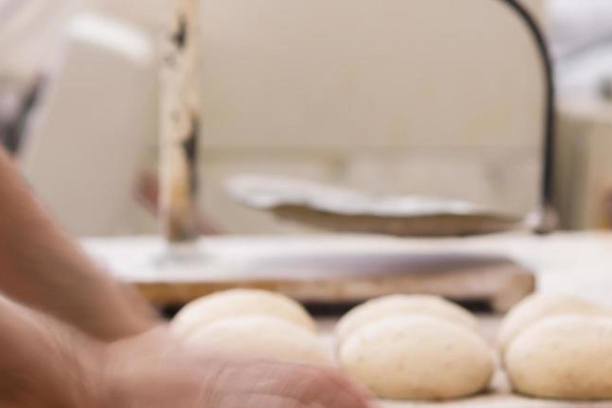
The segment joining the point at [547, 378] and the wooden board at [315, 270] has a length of 0.41 m.
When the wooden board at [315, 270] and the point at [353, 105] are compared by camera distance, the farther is the point at [353, 105].
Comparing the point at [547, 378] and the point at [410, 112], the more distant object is the point at [410, 112].
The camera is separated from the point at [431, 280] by 2.01 m.
